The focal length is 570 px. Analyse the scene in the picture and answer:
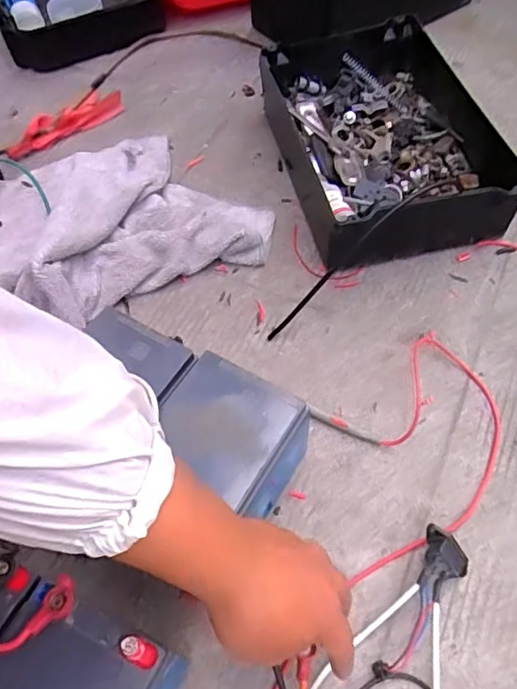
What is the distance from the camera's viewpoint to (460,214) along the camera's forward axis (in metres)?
0.590

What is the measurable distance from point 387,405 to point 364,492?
88 mm

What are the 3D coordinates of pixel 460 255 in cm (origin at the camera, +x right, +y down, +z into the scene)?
(22.6, -10.0, 64.1)

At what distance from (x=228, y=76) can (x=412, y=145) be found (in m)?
0.329

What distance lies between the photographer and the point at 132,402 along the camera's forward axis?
25.6 cm

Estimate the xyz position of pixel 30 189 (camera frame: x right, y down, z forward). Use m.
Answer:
(-0.296, -0.202, 0.725)

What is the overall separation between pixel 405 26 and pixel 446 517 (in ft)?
2.098

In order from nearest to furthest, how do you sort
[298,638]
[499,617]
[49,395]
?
[49,395] < [298,638] < [499,617]

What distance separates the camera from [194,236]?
0.628 meters

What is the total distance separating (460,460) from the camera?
514 mm

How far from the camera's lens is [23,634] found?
35.7cm

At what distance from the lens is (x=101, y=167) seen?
0.701m

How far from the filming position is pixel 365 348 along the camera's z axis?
58.6 centimetres

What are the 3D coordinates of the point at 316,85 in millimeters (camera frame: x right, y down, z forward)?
(78, -352, 765)

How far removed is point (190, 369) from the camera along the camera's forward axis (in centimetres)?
46.0

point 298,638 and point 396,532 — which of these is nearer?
point 298,638

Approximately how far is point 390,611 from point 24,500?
32.1cm

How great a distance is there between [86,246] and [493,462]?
0.457 meters

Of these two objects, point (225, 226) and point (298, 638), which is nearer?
point (298, 638)

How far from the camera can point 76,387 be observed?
9.12 inches

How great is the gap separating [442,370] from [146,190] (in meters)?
0.392

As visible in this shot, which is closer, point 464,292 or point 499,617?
point 499,617

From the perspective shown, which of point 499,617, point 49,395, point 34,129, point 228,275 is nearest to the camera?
point 49,395
